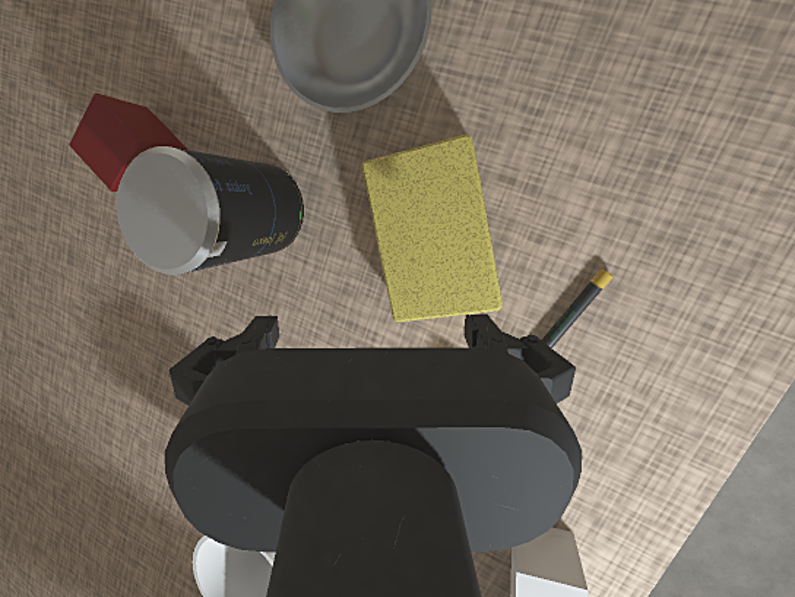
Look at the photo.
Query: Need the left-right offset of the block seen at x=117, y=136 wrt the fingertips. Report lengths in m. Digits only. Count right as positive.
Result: -0.197
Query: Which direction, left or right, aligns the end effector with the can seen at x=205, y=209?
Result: left
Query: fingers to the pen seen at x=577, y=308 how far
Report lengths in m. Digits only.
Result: 0.148
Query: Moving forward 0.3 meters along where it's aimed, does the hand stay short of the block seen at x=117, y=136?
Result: no
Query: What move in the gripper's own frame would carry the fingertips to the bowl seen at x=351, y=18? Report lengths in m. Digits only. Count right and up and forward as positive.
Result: (-0.014, 0.164, 0.150)
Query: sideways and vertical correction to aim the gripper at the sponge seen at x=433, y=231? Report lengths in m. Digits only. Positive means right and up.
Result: (0.040, 0.029)
